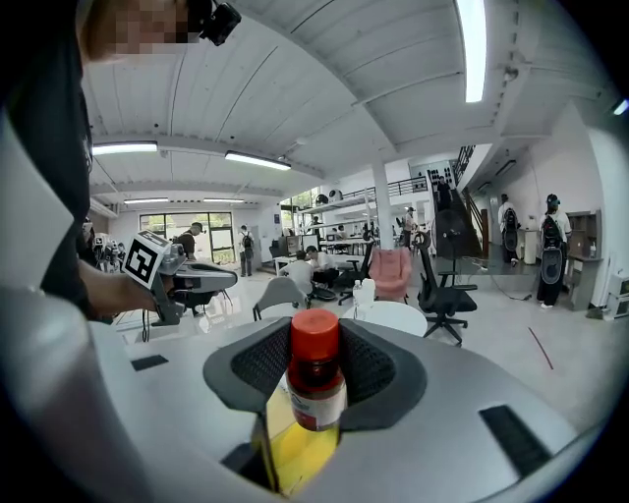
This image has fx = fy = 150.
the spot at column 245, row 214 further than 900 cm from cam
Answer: no
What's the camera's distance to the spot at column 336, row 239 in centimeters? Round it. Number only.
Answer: 349
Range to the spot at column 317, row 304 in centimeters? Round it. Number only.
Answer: 250
